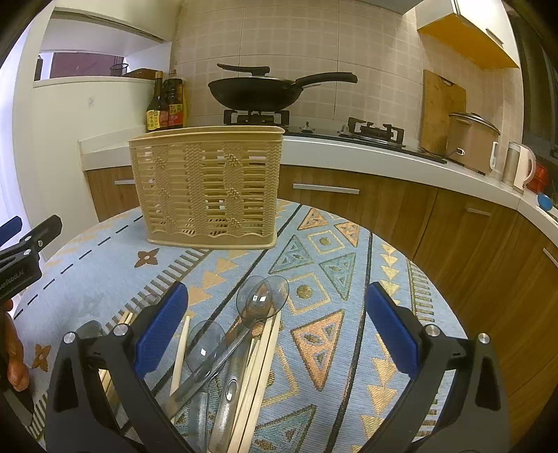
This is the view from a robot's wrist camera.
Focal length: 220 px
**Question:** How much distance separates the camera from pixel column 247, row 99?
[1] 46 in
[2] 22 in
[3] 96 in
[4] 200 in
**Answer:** 2

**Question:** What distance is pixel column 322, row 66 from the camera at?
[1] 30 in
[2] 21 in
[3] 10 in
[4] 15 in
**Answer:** 1

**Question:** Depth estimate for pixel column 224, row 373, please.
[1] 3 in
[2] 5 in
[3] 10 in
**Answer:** 2

